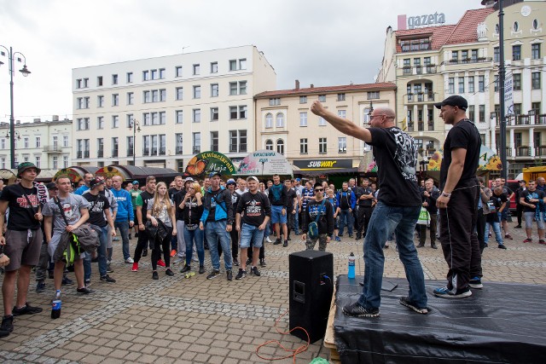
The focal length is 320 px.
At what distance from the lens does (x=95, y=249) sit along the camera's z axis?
513cm

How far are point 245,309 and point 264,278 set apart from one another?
1.63 m

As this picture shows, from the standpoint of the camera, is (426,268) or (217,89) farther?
(217,89)

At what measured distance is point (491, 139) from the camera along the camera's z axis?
109 ft

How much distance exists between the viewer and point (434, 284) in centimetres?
429

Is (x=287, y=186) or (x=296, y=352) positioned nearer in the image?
(x=296, y=352)

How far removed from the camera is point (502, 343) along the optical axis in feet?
8.53

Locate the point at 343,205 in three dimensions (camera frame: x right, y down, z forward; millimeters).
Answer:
(2546, 864, 11438)

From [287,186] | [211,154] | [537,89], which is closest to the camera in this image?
[287,186]

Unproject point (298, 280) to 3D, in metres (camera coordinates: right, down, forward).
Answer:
(0.29, 1.15, 3.69)

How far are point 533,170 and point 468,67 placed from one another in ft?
63.0

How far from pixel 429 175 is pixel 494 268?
1062 centimetres

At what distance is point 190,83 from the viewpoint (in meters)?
41.7

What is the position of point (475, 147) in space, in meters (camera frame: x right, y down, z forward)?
(2.25, -0.39, 3.50)

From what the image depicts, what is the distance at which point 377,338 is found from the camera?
283 cm

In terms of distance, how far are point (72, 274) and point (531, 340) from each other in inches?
301

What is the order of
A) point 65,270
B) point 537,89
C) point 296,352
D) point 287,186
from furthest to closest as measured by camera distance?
point 537,89 > point 287,186 > point 65,270 > point 296,352

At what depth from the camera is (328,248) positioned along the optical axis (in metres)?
9.25

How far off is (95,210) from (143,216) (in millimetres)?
1923

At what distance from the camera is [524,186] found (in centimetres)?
1156

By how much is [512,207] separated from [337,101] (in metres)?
21.5

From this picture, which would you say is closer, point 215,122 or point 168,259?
point 168,259

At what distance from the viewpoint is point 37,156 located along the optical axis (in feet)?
168
